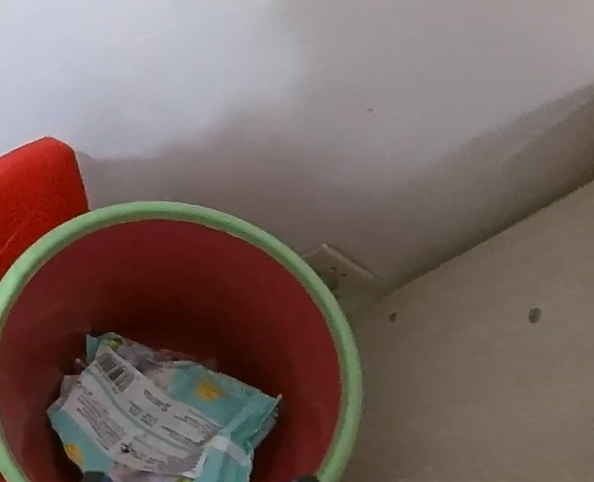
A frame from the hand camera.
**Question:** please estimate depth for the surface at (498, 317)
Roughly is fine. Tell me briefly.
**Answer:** Roughly 0.35 meters.

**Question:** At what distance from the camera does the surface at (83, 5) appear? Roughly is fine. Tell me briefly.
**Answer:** 0.33 meters, roughly.

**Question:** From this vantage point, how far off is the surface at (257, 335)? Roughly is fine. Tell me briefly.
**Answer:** It's roughly 0.40 meters from the lens.

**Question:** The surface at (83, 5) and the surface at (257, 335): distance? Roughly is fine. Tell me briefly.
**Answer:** Looks like 0.32 meters.

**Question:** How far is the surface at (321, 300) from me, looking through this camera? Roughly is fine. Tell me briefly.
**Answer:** Close to 0.32 meters.

